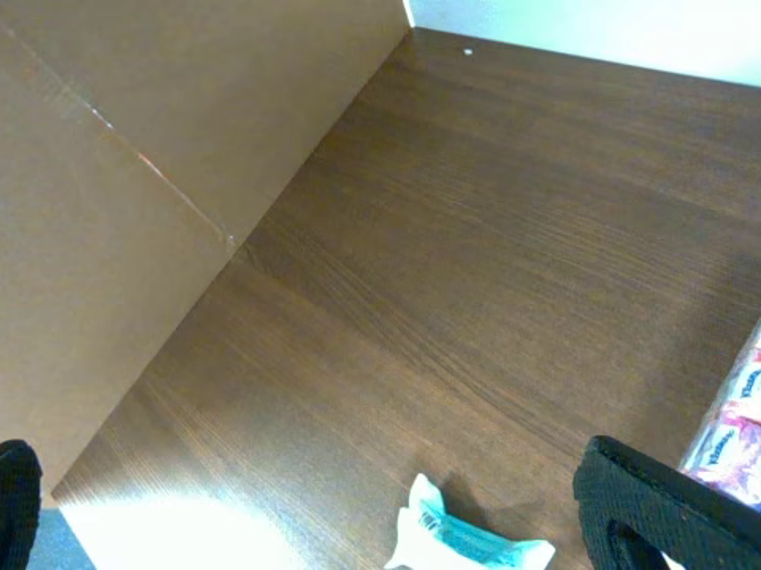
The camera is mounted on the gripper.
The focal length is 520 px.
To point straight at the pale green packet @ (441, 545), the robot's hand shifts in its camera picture down.
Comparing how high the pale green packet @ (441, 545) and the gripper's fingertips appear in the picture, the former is lower.
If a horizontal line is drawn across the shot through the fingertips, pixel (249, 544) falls below it.
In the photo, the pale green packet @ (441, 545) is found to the right of the gripper.
